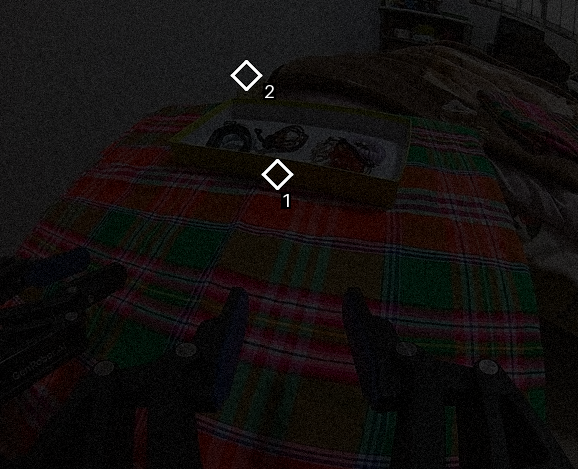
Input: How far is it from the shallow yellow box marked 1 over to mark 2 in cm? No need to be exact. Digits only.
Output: 110
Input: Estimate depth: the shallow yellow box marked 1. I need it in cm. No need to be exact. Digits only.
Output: 28
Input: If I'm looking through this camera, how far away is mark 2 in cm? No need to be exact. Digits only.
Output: 114
